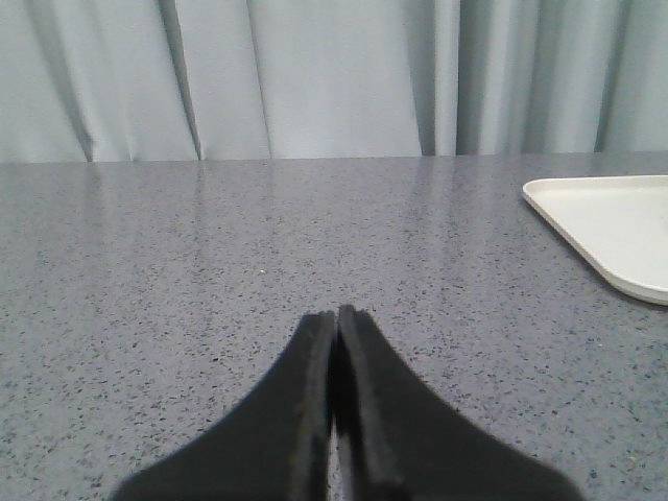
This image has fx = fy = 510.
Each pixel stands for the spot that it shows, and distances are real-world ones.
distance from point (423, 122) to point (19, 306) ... 47.7cm.
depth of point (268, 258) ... 37.0cm.
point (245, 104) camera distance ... 60.8cm.
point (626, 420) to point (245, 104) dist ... 50.7cm.
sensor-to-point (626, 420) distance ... 21.5cm.
